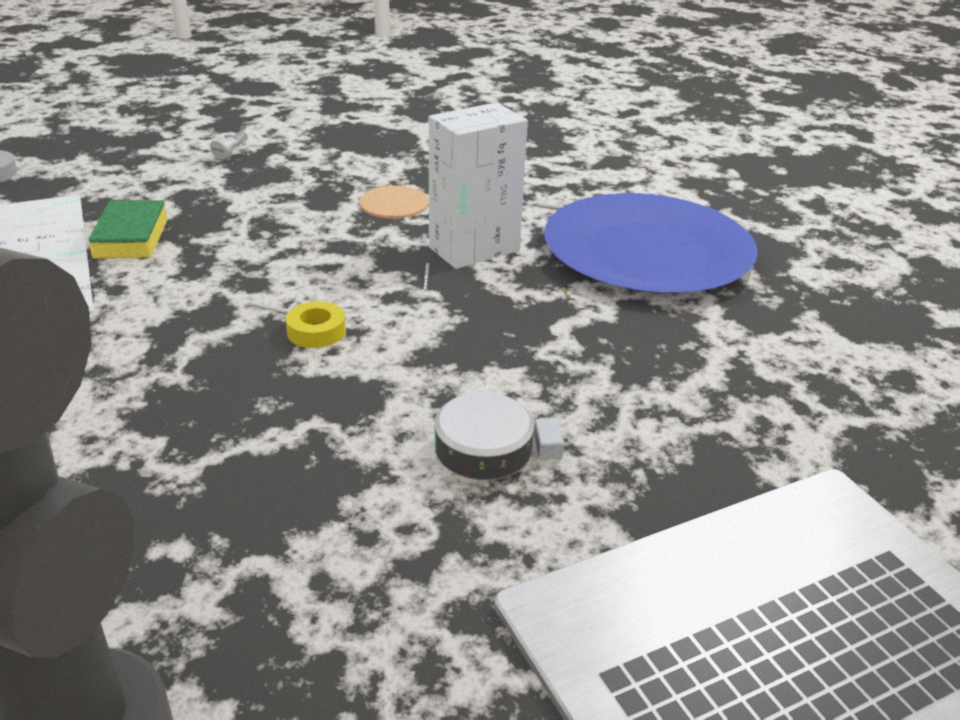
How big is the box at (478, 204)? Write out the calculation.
Actual size: about 17.4 cm
Opposite edges: (478, 106), (478, 261)
Size in the image = 261 - 106 = 155 px
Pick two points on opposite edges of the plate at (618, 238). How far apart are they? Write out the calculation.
Actual size: about 24.9 cm
Opposite edges: (544, 230), (756, 254)
Size in the image = sqrt((756 - 544)^2 + (254 - 230)^2) = 213 px
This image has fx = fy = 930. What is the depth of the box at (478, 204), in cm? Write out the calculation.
Depth = focal length * actual size / size in the image = 930 * 17.4 / 155 = 104.4 cm
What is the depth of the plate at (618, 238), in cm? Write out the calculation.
Depth = focal length * actual size / size in the image = 930 * 24.9 / 213 = 108.7 cm
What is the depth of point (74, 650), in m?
0.489
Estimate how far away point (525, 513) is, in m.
0.752
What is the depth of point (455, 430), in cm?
78.1
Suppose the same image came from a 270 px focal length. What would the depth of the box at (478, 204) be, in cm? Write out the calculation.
Depth = focal length * actual size / size in the image = 270 * 17.4 / 155 = 30.3 cm
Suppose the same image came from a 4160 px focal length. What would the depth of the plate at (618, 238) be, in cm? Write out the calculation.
Depth = focal length * actual size / size in the image = 4160 * 24.9 / 213 = 486.3 cm
